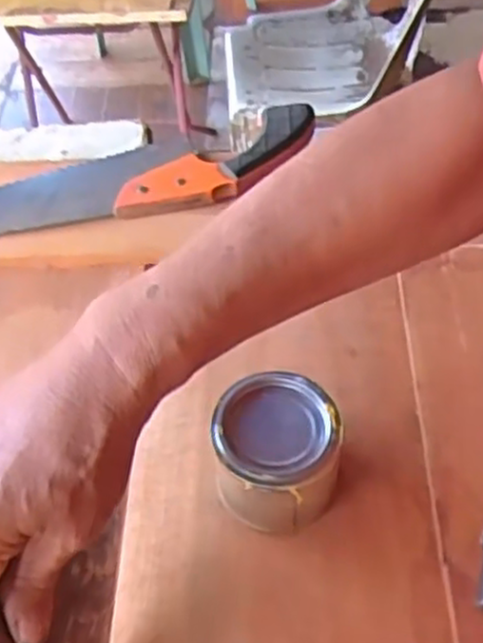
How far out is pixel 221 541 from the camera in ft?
1.450

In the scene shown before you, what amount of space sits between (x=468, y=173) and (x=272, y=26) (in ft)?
4.403

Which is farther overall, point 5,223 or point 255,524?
point 5,223

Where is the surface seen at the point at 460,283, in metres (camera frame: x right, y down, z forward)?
(0.155, -0.027, 0.527)

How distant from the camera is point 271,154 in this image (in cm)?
59.9

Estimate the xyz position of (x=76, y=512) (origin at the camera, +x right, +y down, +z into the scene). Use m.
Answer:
(-0.071, 0.082, 0.326)

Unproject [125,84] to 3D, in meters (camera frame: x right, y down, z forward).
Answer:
(-0.331, -0.681, 2.127)

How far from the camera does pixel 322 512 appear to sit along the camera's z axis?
443mm

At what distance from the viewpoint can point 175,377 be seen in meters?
0.336

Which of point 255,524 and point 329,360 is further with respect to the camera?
point 329,360

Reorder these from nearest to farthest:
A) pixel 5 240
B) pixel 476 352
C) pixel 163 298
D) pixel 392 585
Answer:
1. pixel 163 298
2. pixel 392 585
3. pixel 476 352
4. pixel 5 240

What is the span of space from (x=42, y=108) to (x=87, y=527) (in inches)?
68.33

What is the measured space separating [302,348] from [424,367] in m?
0.083

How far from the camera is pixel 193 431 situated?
1.595ft

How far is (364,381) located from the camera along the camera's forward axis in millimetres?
509

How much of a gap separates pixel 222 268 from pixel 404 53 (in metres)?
1.249

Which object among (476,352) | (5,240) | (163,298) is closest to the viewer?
(163,298)

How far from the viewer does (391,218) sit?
350 mm

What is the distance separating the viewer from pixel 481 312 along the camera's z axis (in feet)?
1.680

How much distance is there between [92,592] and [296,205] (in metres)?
0.231

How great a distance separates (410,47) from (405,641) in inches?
49.73

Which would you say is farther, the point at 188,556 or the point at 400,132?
the point at 188,556

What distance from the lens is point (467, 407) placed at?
47.5cm
